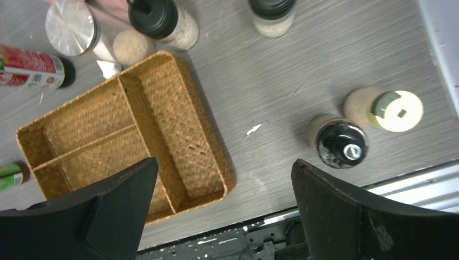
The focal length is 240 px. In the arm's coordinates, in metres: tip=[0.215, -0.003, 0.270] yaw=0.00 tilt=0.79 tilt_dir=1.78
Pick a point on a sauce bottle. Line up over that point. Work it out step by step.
Sauce bottle: pixel (336, 138)
Spot straight below the gripper: (256, 127)
Error right in the image ≈ 0.102 m
Error up in the image ≈ -0.001 m
Image right, in the arm's axes = (cos(yaw), sin(yaw)) = (cos(0.00), sin(0.00)) = (1.000, 0.000)
Image up, in the arm's axes = (-sin(yaw), cos(yaw)) = (0.000, 1.000)
Move = error right * image right + error up * image up = 0.102 * (1.000, 0.000) + (-0.001) * (0.000, 1.000) = (0.102, -0.001) m
Goal = tip + move = (0.215, -0.003) + (0.102, -0.001) = (0.317, -0.004) m
Distance to move = sqrt(0.102^2 + (-0.001)^2) = 0.102 m
Lined up to begin with (within 0.02 m)? 0.102 >= 0.02, so no
